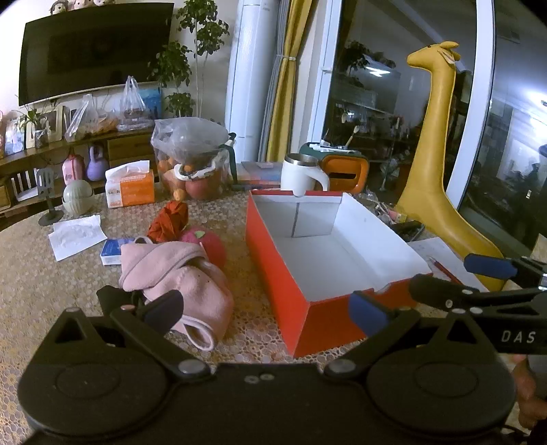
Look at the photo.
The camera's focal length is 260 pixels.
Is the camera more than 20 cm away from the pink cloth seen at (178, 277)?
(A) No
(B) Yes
(B) Yes
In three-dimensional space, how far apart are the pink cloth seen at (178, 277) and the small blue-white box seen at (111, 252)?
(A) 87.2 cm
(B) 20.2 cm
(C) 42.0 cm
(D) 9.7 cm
(B) 20.2 cm
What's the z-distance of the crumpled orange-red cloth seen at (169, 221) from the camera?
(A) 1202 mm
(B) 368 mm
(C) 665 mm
(B) 368 mm
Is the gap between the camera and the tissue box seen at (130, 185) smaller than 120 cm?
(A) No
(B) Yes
(B) Yes
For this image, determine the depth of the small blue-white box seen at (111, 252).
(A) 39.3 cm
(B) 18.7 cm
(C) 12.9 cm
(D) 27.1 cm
(A) 39.3 cm
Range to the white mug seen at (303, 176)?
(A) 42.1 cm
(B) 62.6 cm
(B) 62.6 cm
